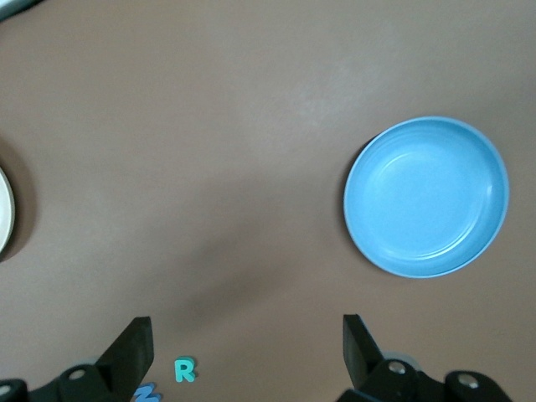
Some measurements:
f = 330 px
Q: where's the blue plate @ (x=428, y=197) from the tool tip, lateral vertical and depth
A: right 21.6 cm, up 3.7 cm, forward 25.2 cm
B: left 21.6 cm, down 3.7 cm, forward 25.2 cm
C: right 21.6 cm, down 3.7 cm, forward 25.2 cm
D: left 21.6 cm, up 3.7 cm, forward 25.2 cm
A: A
